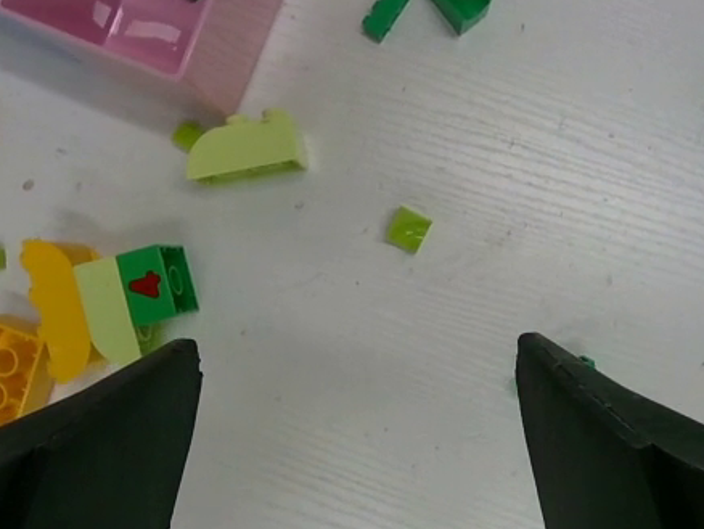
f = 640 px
Question: Is the camera more than 6.6 centimetres away from the spot at (81, 426)?
Answer: yes

Question: In this image, which is closer: the spot at (230, 176) or the spot at (627, 449)? Reply in plain English.
Answer: In the comparison between the spot at (230, 176) and the spot at (627, 449), the closer to the camera is the spot at (627, 449).

Question: So how far away from us is the spot at (397, 526) in this picture? Reply in plain English.
Answer: The z-distance from the camera to the spot at (397, 526) is 29.2 centimetres.

Question: How far does the camera sit from the spot at (92, 237)? Reply in plain English.
Answer: The z-distance from the camera to the spot at (92, 237) is 30.3 centimetres.

Question: What's the camera depth reading for the spot at (663, 229)? Reply in plain English.
Answer: The picture puts the spot at (663, 229) at a depth of 28.1 centimetres.

